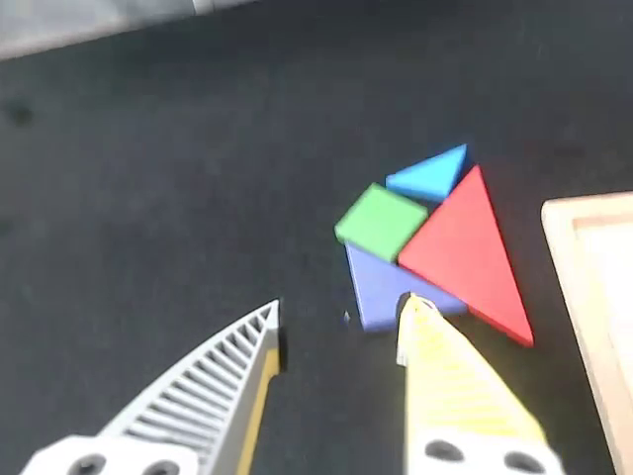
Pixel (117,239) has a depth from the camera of 28.4 cm.
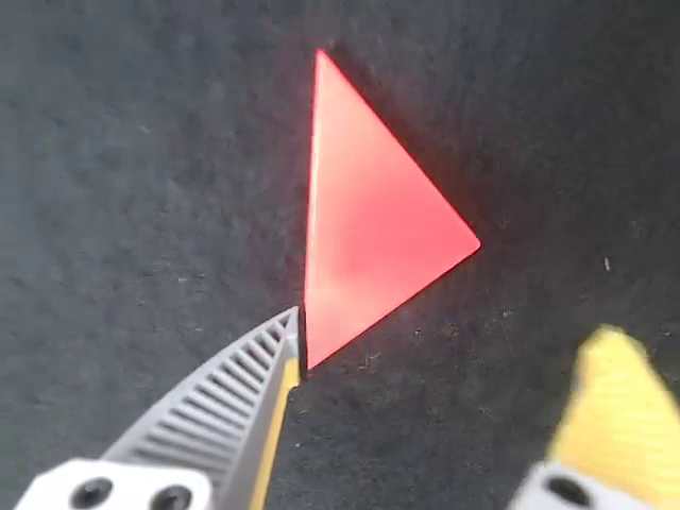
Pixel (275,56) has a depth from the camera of 12.6 cm.
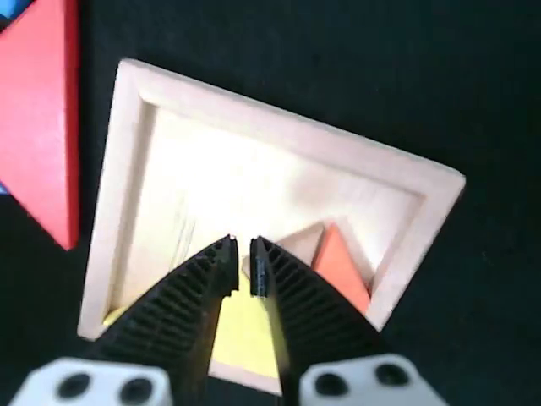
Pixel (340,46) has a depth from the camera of 12.4 cm.
